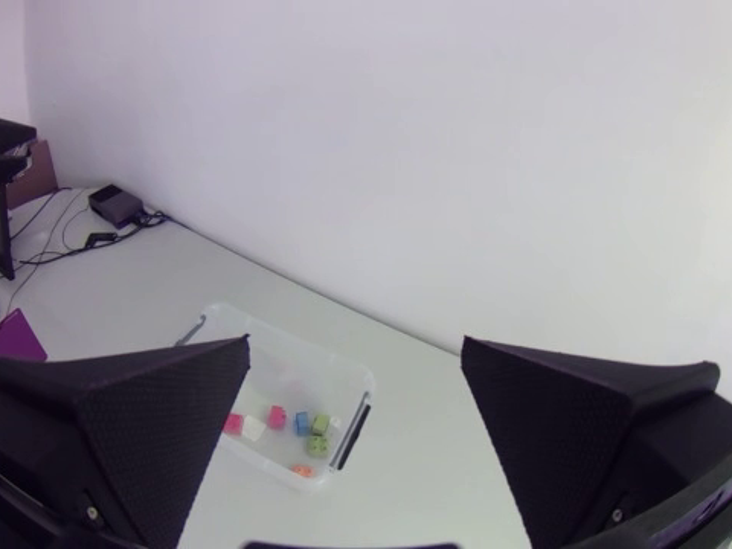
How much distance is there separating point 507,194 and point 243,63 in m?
0.563

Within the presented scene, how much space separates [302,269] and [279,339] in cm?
33.7

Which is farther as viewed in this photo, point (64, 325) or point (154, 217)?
point (154, 217)

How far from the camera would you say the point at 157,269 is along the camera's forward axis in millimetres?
776

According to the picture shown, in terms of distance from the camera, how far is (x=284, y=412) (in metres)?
0.537

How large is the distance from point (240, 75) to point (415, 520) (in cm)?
87.7

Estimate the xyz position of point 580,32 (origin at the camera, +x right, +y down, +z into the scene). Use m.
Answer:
(0.298, -0.326, 0.320)

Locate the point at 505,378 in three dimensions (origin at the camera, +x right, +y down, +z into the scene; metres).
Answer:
(0.035, 0.026, 0.079)

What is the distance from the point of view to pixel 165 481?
0.178ft

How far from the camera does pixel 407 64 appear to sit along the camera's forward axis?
0.462 m

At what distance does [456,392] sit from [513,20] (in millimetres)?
654

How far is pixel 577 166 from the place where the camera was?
0.433 m

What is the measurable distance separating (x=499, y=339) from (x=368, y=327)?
0.922 feet

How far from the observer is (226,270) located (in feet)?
2.679

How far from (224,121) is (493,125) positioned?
56.5 centimetres

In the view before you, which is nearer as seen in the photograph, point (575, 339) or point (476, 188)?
point (476, 188)

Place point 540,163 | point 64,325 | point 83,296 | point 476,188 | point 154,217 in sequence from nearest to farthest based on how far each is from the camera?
1. point 540,163
2. point 476,188
3. point 64,325
4. point 83,296
5. point 154,217

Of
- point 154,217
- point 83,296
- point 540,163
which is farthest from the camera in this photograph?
point 154,217

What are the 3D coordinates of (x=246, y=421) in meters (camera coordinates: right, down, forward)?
(-0.204, 0.256, 0.536)

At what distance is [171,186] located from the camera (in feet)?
2.933

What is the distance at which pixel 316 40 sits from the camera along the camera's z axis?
493 millimetres

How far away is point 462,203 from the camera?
1.828 feet
